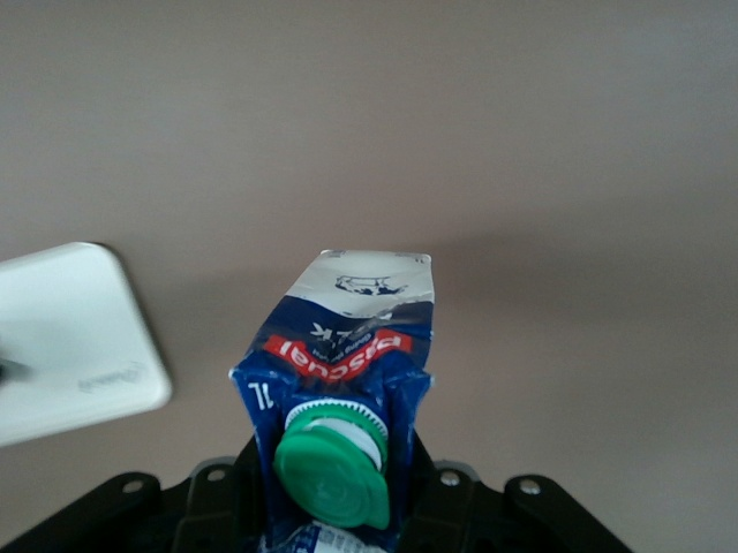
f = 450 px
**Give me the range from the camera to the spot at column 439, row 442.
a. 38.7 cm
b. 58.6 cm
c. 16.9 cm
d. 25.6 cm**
b. 58.6 cm

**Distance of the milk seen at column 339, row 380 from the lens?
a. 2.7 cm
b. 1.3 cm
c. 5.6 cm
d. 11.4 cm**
d. 11.4 cm

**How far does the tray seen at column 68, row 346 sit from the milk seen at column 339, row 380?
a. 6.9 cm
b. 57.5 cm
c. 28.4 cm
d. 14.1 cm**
b. 57.5 cm

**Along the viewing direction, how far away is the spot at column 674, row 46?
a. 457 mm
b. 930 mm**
a. 457 mm

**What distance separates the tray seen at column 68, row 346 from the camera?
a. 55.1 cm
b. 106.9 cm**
a. 55.1 cm

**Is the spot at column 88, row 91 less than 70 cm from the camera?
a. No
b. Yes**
b. Yes

